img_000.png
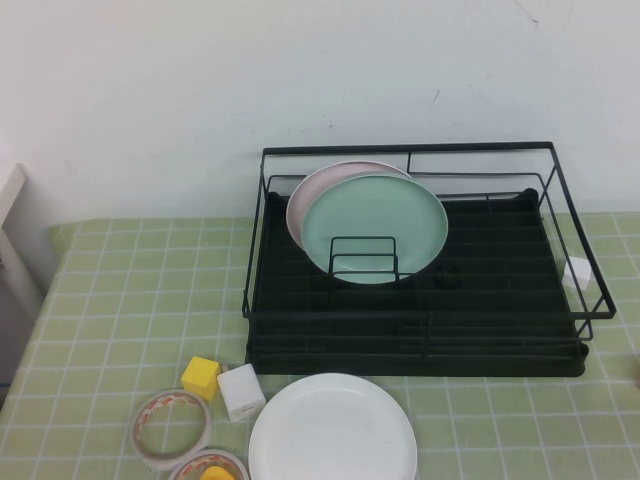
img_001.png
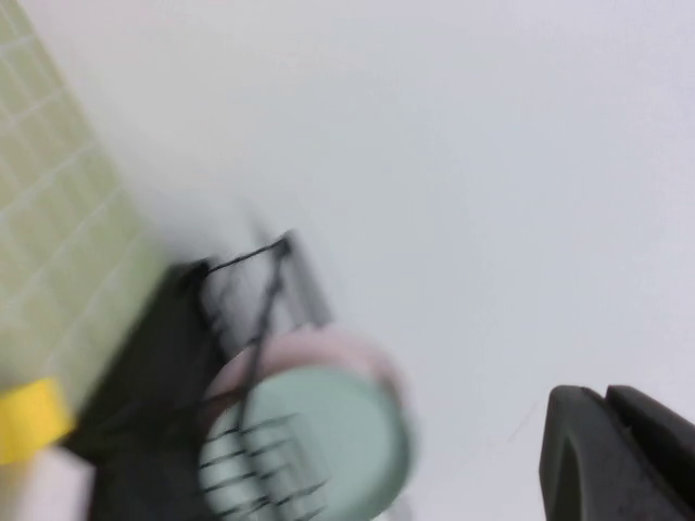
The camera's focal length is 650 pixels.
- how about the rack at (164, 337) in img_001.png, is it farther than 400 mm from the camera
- yes
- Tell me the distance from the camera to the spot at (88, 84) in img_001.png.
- 643 mm
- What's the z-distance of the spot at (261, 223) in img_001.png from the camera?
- 699 mm
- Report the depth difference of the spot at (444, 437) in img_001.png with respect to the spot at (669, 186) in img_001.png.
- 113 mm
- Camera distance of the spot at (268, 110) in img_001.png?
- 656 mm
